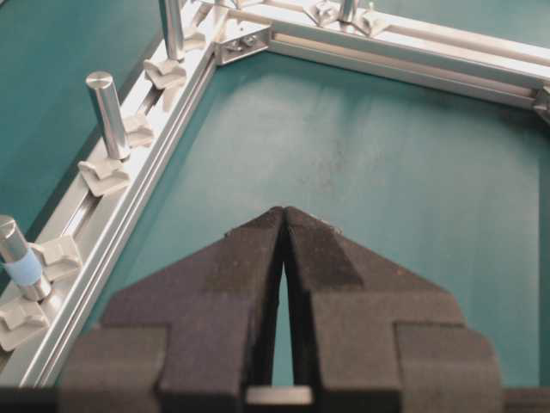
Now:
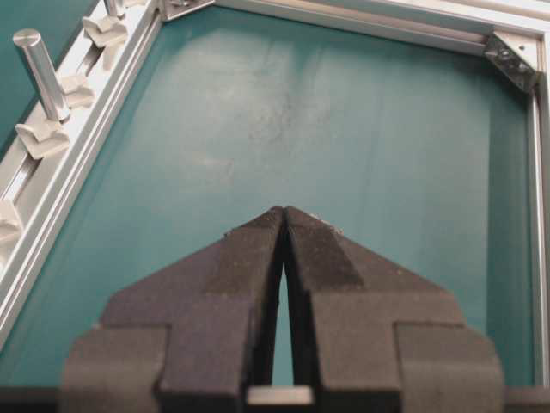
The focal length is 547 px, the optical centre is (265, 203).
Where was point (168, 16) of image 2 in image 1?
[223, 61]
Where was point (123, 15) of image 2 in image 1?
[182, 58]
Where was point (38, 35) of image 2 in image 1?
[110, 78]
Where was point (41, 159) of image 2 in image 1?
[101, 196]
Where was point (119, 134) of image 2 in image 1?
[173, 174]
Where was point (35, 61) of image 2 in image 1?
[105, 102]
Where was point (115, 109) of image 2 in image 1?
[170, 149]
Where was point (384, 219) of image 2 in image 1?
[434, 269]
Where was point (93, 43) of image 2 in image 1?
[153, 85]
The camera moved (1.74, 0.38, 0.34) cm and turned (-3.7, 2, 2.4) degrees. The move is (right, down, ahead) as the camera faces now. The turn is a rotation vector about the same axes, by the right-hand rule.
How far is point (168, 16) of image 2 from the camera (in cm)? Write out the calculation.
Same point in image 1: (223, 61)
Lens distortion: small
Corrected for the turn = (223, 61) rotated by (3.7, -2, -2.4) degrees = (196, 24)
Shift in x = 196 - 168 = 28 px
Pixels from centre = 196 - 265 = -69 px
Depth = (focal length * move right - pixels from centre * move ahead) / shift = (547 * 1.74 - (-69) * 0.34) / 28 = (951.78 - (-23.46)) / 28 = 975.24 / 28 = 34.8 cm
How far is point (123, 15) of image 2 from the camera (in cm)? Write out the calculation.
Same point in image 1: (182, 58)
Lens distortion: small
Corrected for the turn = (182, 58) rotated by (3.7, -2, -2.4) degrees = (154, 23)
Shift in x = 154 - 123 = 31 px
Pixels from centre = 154 - 265 = -111 px
Depth = (focal length * move right - pixels from centre * move ahead) / shift = (547 * 1.74 - (-111) * 0.34) / 31 = (951.78 - (-37.74)) / 31 = 989.52 / 31 = 31.9 cm
